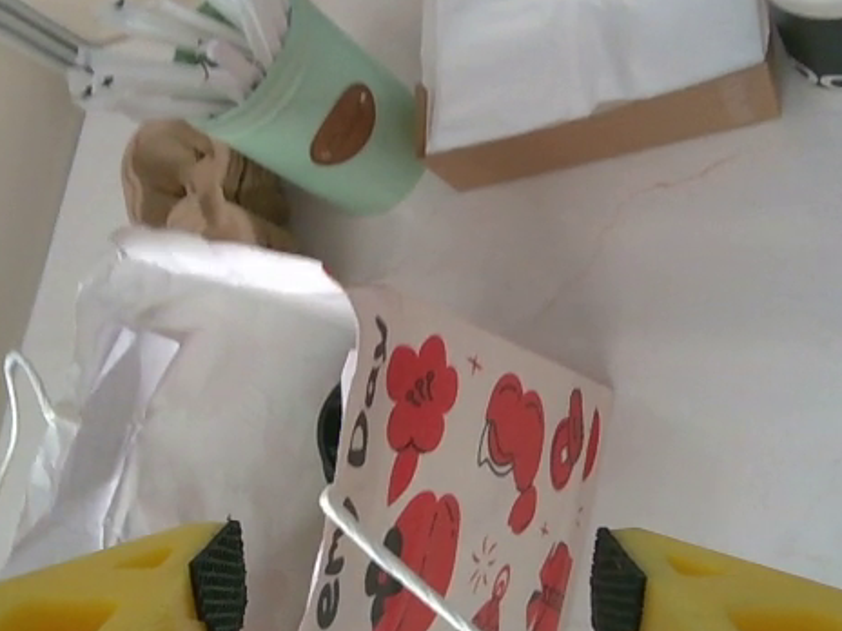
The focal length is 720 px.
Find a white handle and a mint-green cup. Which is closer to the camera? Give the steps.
White handle: pixel (336, 515), depth ≈ 17.4 cm
Mint-green cup: pixel (329, 120), depth ≈ 44.3 cm
Depths: 17.4 < 44.3
Closer: white handle
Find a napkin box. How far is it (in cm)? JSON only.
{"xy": [741, 98], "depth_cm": 37.9}
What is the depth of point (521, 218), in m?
0.47
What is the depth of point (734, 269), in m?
0.39
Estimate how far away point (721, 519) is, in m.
0.36
